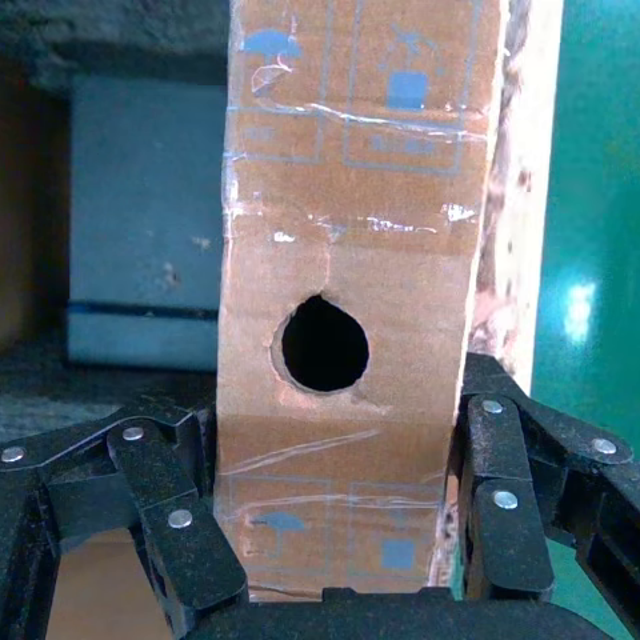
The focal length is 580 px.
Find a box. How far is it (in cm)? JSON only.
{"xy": [367, 79], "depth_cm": 10.1}
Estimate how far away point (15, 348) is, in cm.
43.3
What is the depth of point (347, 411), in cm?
11.6
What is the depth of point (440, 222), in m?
0.106
